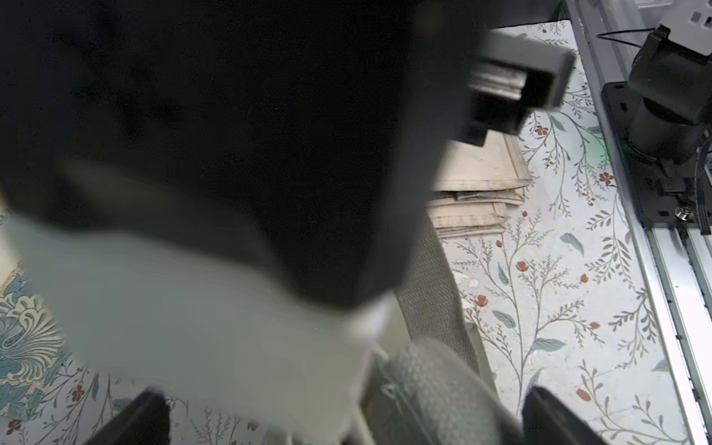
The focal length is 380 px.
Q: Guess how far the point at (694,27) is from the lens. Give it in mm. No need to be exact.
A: 320 mm
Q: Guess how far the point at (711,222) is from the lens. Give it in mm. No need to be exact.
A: 390 mm
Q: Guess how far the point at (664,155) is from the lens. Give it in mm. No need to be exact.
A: 415 mm
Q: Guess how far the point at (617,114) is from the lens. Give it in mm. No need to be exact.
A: 472 mm
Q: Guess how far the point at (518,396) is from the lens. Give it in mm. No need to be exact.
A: 360 mm
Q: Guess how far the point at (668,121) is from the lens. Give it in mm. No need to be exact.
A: 388 mm
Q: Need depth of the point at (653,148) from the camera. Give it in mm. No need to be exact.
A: 417 mm
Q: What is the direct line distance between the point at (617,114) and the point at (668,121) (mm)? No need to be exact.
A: 90 mm
